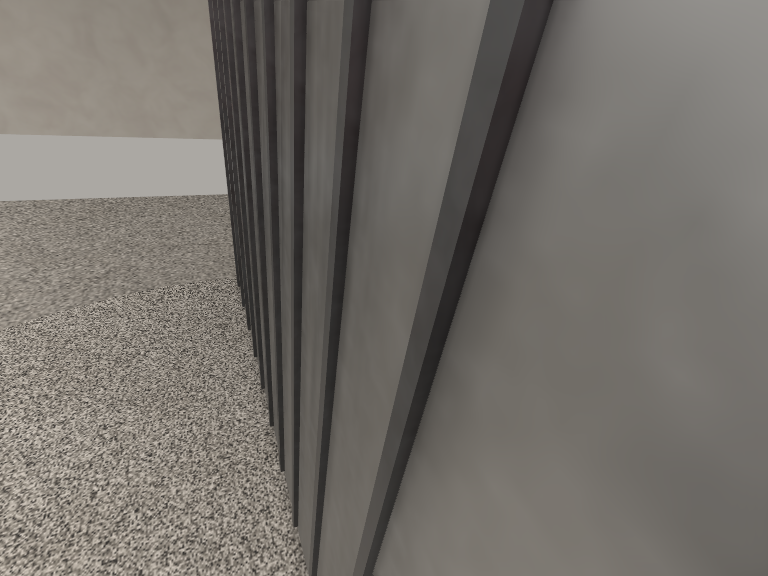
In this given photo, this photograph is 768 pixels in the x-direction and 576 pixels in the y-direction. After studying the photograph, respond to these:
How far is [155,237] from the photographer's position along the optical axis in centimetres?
340.8

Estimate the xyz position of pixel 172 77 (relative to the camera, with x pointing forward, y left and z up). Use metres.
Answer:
(5.292, 2.971, 2.957)

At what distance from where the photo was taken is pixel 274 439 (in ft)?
6.506

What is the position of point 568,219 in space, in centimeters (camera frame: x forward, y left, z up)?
(21.9, -10.7, 4.0)

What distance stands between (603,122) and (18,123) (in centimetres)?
709.5

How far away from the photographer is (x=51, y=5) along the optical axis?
175.01 inches

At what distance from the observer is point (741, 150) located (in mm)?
146

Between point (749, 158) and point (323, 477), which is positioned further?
point (323, 477)

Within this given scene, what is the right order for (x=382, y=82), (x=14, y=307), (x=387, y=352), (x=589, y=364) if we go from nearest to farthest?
(x=589, y=364), (x=382, y=82), (x=387, y=352), (x=14, y=307)

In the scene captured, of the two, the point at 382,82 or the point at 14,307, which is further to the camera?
the point at 14,307

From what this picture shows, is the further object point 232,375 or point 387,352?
point 232,375

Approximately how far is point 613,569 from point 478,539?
15.3 centimetres

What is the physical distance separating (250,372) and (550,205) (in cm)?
235.5

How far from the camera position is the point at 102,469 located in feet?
5.727

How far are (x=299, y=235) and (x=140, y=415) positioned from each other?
1792 mm

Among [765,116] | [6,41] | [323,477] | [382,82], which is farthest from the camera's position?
[6,41]

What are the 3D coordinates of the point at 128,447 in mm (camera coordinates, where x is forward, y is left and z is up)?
(1844, 1251, -781)

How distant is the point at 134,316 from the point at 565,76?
2987 mm

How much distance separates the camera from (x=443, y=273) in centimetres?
30.8

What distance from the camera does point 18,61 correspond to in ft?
15.077

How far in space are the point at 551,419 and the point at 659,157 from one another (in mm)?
168

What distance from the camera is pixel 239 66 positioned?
49.06 inches

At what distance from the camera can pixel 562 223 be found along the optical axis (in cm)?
22.3
